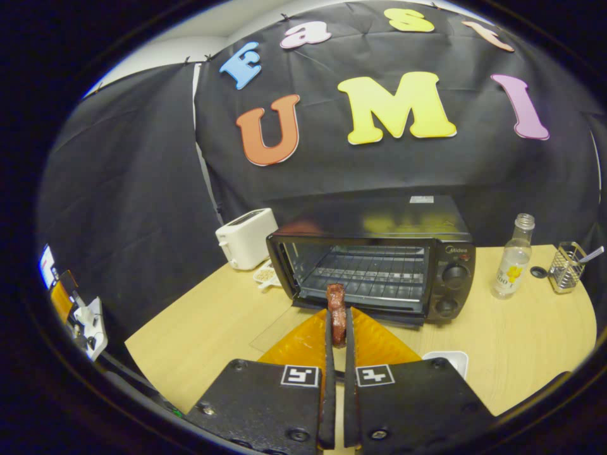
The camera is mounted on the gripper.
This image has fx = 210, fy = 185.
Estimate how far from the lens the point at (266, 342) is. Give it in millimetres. It's 348 millimetres away.
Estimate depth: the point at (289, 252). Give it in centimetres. Its depth is about 40.0 centimetres.
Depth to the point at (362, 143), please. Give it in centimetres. Maybe 58.9 centimetres.
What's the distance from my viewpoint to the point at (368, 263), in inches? The camera is 18.8 inches from the point at (368, 263).
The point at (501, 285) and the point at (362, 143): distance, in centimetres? 60.5 centimetres
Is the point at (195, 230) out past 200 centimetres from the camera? no
